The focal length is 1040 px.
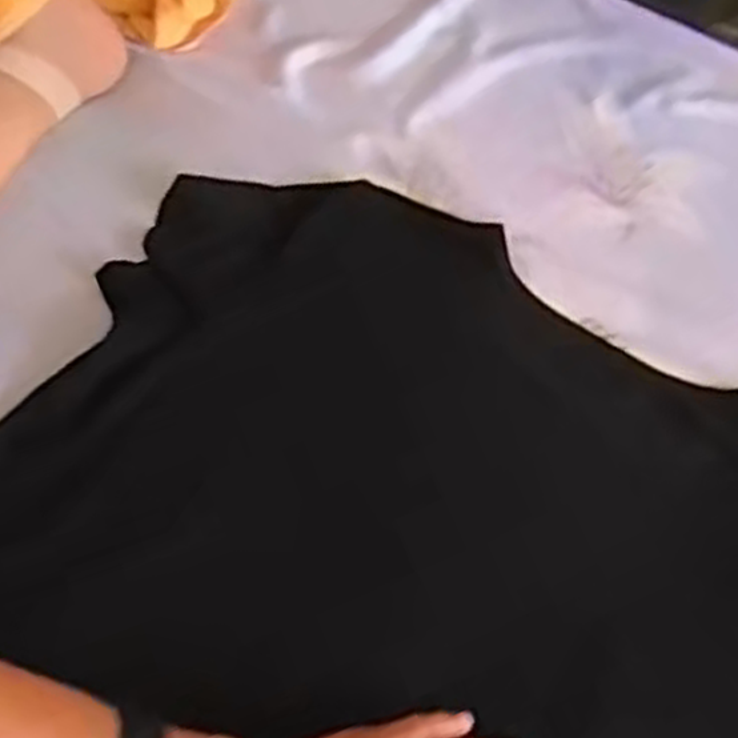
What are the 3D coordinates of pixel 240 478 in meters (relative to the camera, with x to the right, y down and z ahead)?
(-0.075, 0.064, 0.603)

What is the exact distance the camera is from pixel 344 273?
24.85 inches

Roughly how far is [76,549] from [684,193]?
1.616 ft

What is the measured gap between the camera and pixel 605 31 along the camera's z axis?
851mm

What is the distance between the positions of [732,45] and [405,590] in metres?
0.516

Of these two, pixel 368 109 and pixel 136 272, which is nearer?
pixel 136 272

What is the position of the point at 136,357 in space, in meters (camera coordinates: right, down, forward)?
(-0.140, -0.007, 0.617)

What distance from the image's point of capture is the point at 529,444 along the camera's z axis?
2.061 feet

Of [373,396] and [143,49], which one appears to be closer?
[373,396]

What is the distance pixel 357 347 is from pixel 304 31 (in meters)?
0.326

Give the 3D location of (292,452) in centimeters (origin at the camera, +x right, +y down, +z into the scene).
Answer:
(-4.5, 4.9, 60.6)

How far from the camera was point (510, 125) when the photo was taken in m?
0.779

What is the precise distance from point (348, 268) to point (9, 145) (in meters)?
0.258

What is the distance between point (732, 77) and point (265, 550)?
525 mm

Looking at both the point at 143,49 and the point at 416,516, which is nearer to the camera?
the point at 416,516

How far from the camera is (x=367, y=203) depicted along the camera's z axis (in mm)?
695

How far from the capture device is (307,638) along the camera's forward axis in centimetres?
64.0

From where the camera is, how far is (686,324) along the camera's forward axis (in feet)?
2.340

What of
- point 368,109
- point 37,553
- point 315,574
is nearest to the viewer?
point 37,553

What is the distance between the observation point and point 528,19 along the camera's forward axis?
33.28 inches

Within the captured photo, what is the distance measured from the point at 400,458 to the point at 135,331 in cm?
17.8

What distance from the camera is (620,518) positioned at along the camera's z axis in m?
0.640

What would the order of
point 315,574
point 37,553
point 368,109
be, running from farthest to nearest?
point 368,109 > point 315,574 > point 37,553
